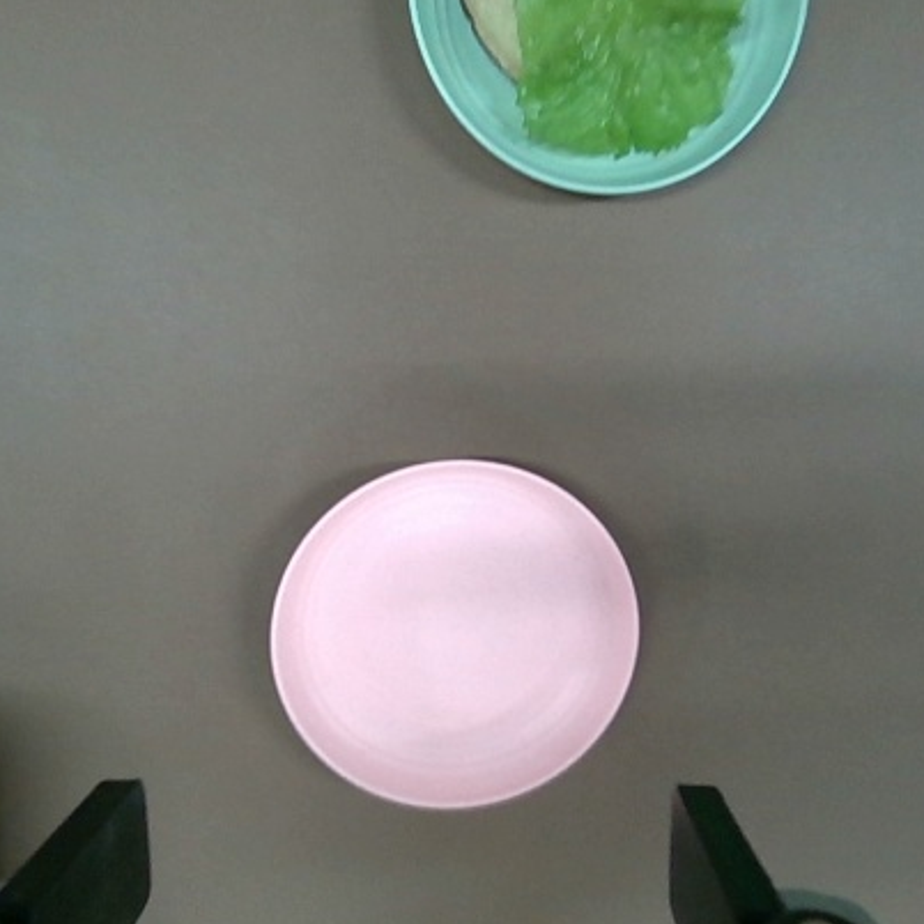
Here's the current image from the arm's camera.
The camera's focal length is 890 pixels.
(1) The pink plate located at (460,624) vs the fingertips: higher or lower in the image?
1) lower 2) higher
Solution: 2
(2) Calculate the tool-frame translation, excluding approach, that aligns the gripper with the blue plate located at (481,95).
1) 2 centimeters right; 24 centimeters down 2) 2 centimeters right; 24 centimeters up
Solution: 2
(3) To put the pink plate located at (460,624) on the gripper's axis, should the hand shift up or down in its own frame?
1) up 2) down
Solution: 2
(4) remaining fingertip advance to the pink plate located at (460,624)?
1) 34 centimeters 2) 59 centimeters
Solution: 1
